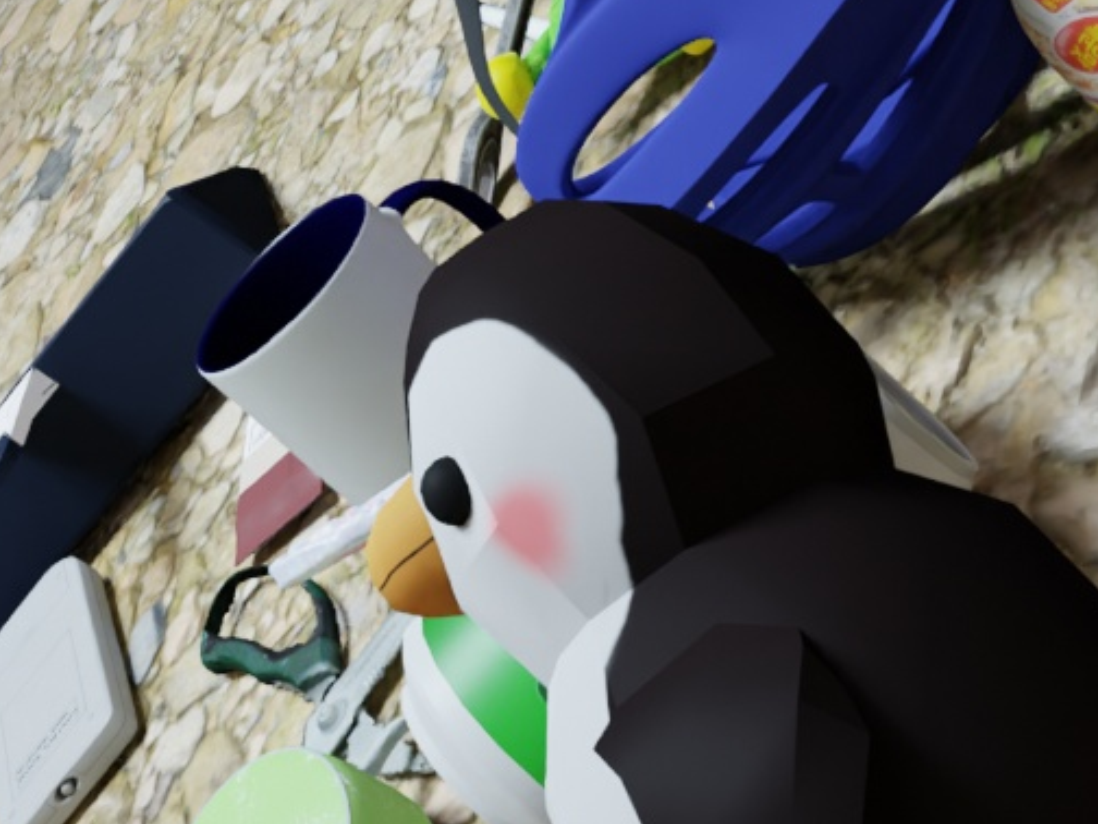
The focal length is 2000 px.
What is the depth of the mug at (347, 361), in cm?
67.6
